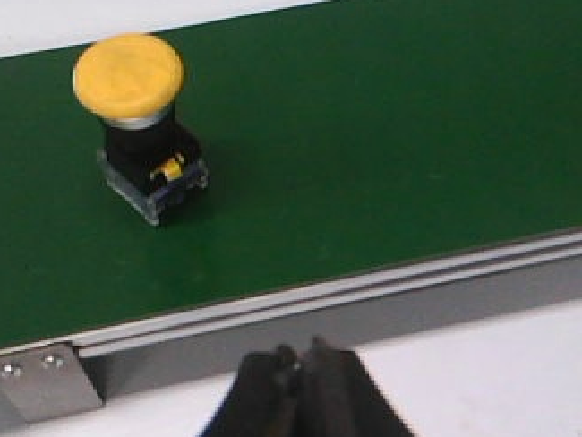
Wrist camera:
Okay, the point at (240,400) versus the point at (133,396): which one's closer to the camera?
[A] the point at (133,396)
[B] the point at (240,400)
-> [B]
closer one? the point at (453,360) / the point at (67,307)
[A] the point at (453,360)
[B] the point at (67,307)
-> [B]
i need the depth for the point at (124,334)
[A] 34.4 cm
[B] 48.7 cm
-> [A]
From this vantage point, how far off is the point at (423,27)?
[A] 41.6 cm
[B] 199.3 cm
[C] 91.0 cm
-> [A]
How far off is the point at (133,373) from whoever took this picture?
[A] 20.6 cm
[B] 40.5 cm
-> [B]
